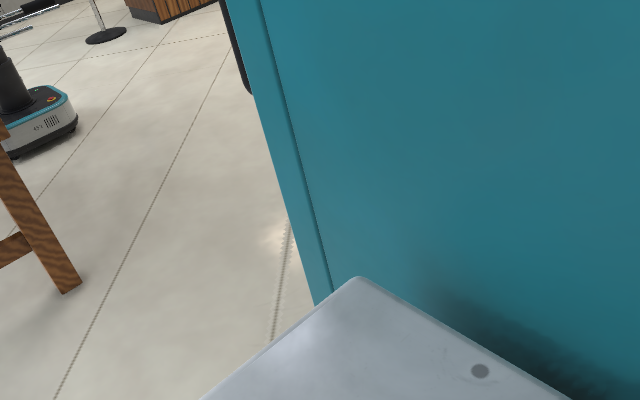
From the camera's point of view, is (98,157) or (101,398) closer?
(101,398)

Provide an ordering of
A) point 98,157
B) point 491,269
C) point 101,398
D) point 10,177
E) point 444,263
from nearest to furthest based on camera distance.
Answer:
1. point 491,269
2. point 444,263
3. point 101,398
4. point 10,177
5. point 98,157

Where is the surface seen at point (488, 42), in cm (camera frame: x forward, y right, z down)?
(38.0, 11.1, -10.4)

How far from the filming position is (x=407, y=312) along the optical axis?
1.648 ft

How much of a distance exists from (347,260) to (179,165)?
6.742 feet

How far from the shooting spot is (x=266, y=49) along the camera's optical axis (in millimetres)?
591

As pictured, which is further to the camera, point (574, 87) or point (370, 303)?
point (370, 303)

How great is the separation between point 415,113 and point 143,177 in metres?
2.305

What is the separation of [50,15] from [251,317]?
16.984ft

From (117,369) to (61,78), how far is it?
2951 millimetres

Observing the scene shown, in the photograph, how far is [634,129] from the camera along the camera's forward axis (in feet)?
1.096

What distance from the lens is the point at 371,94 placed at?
50.0 centimetres

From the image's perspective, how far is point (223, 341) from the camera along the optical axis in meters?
1.687

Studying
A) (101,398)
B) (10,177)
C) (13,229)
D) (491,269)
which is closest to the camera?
(491,269)

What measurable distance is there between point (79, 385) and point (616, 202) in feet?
5.419

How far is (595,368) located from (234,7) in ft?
1.558

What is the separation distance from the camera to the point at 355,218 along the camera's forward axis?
0.632 metres

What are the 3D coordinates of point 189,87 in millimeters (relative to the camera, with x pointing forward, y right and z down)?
(3390, -768, -662)

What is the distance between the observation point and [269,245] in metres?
2.013

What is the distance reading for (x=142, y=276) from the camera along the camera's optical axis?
6.609 feet

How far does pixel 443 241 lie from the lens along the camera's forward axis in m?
0.531

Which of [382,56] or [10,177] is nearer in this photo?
[382,56]

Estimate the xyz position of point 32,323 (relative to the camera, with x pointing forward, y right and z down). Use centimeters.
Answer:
(192.7, -96.1, 41.3)
